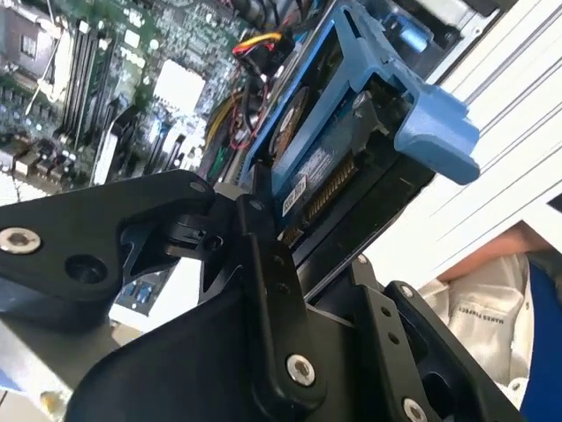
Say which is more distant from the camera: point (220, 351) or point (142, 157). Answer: Point (142, 157)
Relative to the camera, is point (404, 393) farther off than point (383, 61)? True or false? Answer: False
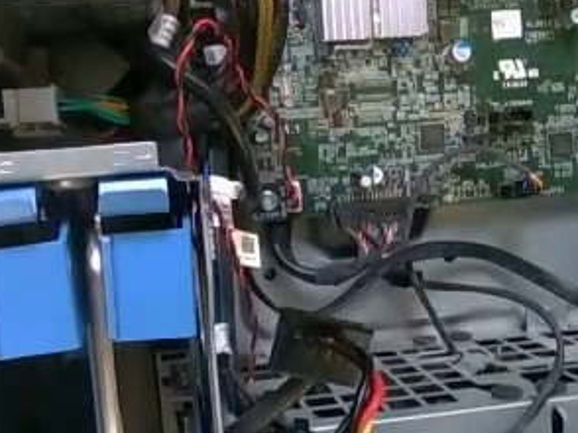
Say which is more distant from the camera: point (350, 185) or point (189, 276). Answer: Point (350, 185)
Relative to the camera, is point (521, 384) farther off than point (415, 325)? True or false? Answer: False
